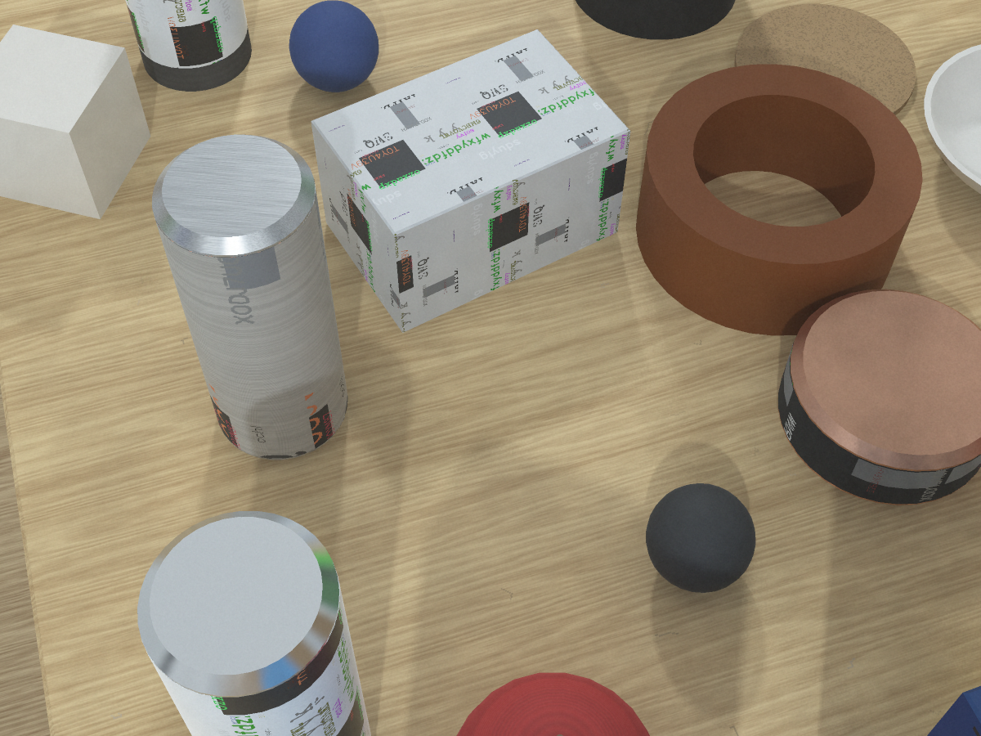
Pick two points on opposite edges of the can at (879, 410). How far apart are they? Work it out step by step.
Physical span ≈ 8.7 cm
Edge pixels: (879, 289), (879, 503)
Apparent span = 503 - 289 = 214 px
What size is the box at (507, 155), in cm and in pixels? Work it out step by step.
Physical span ≈ 13.1 cm
Edge pixels: (336, 236), (609, 108)
Apparent span = sqrt((609 - 336)^2 + (236 - 108)^2) = 302 px
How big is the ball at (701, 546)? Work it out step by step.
Physical span ≈ 3.9 cm
Edge pixels: (701, 483), (701, 592)
Apparent span = 592 - 483 = 109 px
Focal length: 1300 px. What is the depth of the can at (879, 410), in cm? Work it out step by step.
Distance from the camera = focal length * physical span / apparent span = 1300 * 8.7 / 214 = 52.9 cm
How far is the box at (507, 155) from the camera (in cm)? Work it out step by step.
Distance from the camera = focal length * physical span / apparent span = 1300 * 13.1 / 302 = 56.4 cm
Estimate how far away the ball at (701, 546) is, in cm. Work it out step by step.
Distance from the camera = focal length * physical span / apparent span = 1300 * 3.9 / 109 = 46.5 cm
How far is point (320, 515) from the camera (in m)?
0.505
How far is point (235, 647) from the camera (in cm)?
33.3
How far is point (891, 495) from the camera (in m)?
0.499
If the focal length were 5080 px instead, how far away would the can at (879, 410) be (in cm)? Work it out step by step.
Distance from the camera = focal length * physical span / apparent span = 5080 * 8.7 / 214 = 206.5 cm
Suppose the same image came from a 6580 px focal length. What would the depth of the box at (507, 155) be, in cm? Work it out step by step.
Distance from the camera = focal length * physical span / apparent span = 6580 * 13.1 / 302 = 285.4 cm
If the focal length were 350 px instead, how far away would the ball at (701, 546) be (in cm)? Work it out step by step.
Distance from the camera = focal length * physical span / apparent span = 350 * 3.9 / 109 = 12.5 cm
